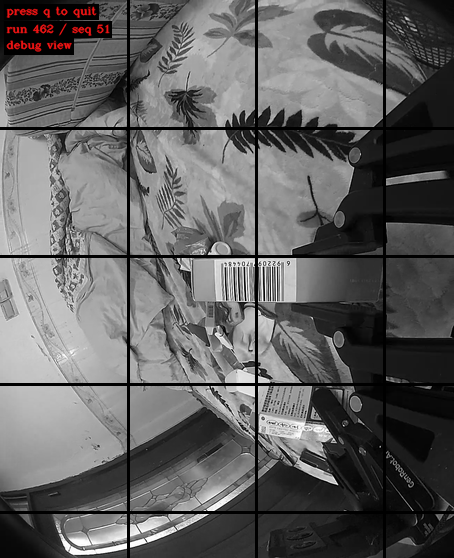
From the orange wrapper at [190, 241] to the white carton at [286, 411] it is 27.3 centimeters.
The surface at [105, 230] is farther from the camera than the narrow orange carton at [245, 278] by 44.2 centimeters.
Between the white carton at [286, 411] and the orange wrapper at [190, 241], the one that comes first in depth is the white carton.
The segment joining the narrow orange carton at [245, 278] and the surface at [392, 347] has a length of 7.5 centimeters.
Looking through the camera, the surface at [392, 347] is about 5.1 centimeters away.
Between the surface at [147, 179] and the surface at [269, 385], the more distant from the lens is the surface at [147, 179].
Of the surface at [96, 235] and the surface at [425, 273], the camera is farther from the surface at [96, 235].
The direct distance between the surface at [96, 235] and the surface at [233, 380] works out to 60.9 centimeters.
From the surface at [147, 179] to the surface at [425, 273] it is 58.2 centimeters.
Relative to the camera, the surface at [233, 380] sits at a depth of 18.6 centimeters.
